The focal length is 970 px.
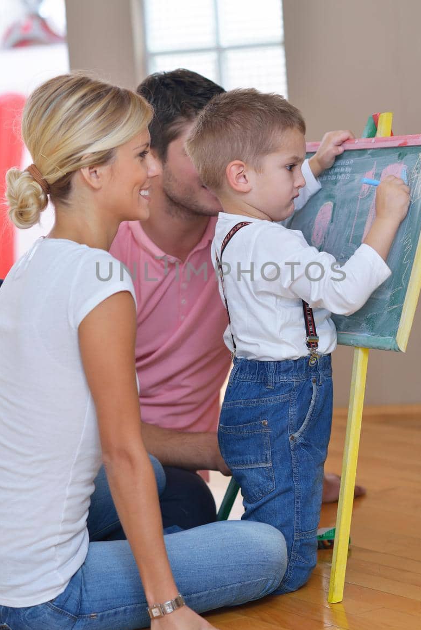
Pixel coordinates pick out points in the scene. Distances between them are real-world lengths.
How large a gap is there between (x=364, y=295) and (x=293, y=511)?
410 millimetres

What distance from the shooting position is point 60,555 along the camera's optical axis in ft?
4.80

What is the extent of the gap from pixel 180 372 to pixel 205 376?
6 cm

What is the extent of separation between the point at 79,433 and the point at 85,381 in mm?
78

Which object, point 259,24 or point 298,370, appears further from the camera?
point 259,24

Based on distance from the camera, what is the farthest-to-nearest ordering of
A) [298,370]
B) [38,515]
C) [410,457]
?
[410,457] > [298,370] > [38,515]

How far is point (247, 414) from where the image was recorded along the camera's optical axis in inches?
68.2

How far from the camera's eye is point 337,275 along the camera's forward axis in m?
1.62

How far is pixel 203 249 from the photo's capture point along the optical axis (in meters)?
2.14

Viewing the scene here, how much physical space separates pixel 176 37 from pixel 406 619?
2.50 metres

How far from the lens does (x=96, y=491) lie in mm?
1830

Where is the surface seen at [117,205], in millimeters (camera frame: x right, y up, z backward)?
(-148, 175, -1541)

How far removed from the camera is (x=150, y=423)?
2.13m

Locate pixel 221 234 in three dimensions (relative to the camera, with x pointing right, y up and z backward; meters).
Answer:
(0.02, 0.15, -1.75)

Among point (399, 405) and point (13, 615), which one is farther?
point (399, 405)

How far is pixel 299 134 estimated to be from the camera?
173cm

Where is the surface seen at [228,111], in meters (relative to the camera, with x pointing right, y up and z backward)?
(0.03, 0.37, -1.75)

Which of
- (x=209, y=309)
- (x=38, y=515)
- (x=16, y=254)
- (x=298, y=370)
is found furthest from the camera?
(x=16, y=254)

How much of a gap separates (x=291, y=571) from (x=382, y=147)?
2.59 ft

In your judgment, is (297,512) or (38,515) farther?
(297,512)

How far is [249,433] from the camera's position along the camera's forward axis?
173 centimetres

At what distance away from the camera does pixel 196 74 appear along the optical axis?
82.7 inches

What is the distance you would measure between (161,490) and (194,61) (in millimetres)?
2053
